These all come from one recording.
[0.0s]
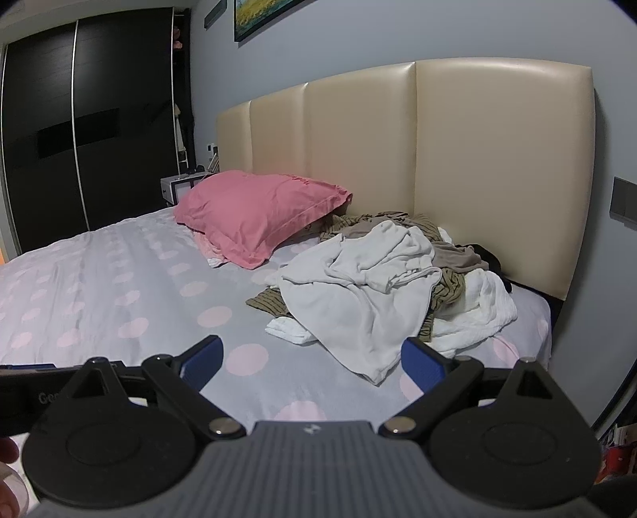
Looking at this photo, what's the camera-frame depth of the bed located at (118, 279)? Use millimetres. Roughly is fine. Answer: Around 730 millimeters
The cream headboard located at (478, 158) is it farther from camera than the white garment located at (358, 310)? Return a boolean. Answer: True
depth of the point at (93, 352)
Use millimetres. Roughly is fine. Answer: Around 433 millimeters
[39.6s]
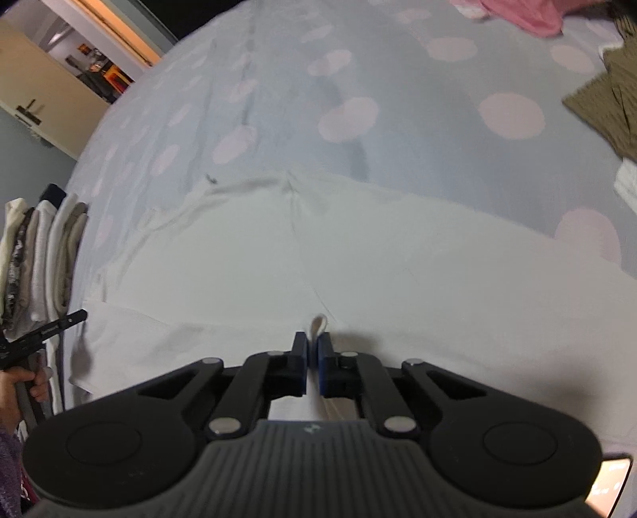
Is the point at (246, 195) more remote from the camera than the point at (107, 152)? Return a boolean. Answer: False
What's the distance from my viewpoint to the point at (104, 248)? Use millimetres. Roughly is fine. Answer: Around 454 millimeters
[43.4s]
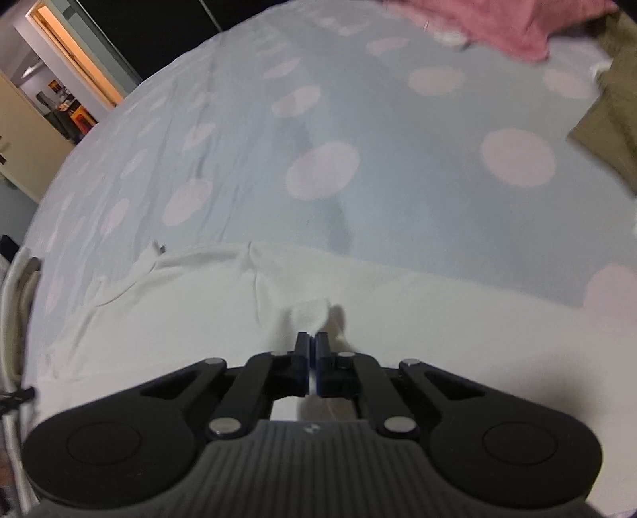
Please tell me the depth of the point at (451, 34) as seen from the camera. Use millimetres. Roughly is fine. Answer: Around 313 millimeters
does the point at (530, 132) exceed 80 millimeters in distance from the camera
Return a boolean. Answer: True
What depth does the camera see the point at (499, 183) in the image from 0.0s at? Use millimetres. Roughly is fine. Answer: Around 568 millimeters
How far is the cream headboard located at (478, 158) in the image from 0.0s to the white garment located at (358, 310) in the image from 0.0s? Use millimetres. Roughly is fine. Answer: Around 469 millimeters
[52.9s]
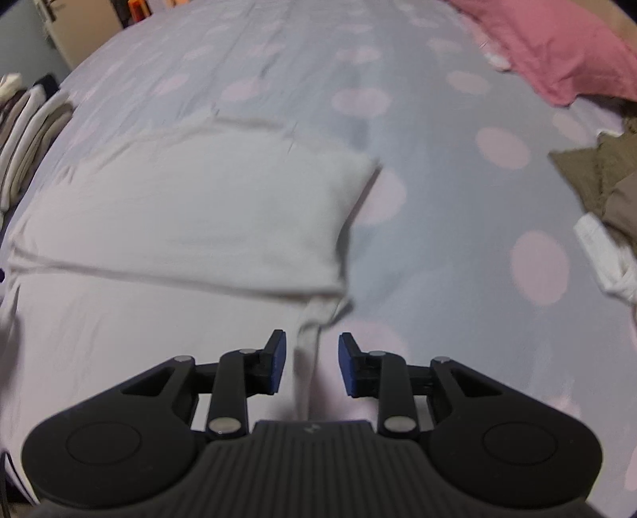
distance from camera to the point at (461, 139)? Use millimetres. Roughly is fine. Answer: Around 274 millimeters
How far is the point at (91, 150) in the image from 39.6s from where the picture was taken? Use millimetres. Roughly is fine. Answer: Around 926 millimeters
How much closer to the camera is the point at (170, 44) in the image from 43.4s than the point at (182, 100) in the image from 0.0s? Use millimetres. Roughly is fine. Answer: 692 millimeters
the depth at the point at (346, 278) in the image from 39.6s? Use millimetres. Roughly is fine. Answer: Around 230 millimeters
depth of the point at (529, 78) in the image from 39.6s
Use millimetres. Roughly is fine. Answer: Around 215 millimeters
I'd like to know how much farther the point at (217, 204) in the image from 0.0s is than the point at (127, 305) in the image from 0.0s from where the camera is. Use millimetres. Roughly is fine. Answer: Around 335 millimeters
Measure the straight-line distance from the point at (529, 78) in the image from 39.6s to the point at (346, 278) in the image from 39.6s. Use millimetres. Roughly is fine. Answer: Around 311 millimeters
